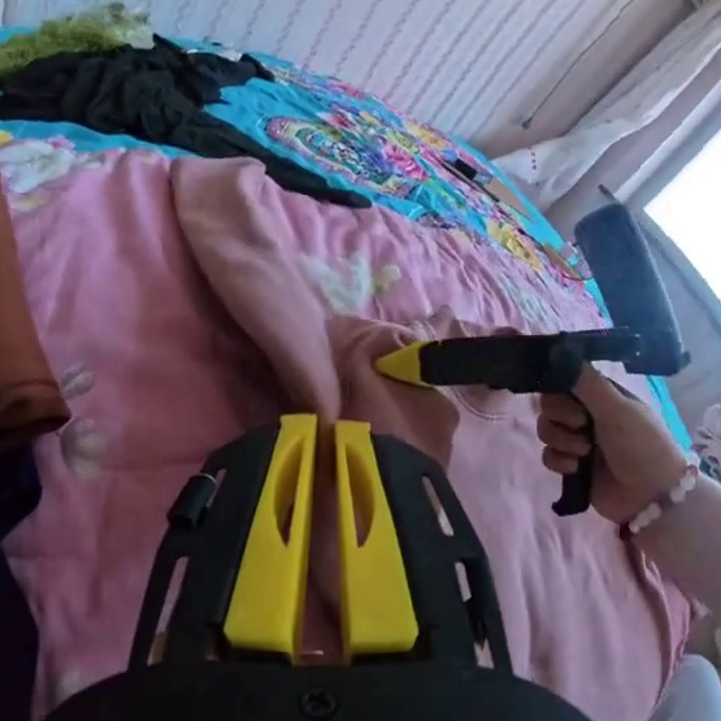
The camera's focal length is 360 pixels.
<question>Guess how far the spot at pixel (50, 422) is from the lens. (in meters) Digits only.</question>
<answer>0.143</answer>
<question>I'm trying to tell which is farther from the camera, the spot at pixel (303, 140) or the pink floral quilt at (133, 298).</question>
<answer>spot at pixel (303, 140)</answer>
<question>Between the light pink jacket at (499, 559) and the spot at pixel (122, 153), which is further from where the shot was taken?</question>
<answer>spot at pixel (122, 153)</answer>
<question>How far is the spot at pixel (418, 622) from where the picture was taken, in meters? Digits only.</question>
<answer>0.058</answer>
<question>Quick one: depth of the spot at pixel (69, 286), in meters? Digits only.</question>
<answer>0.212</answer>
